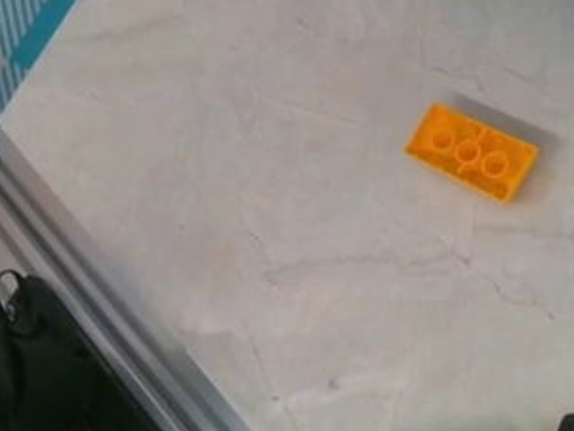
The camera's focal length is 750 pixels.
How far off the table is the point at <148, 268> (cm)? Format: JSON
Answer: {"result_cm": 0.0}
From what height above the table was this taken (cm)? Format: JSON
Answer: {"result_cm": 37.2}
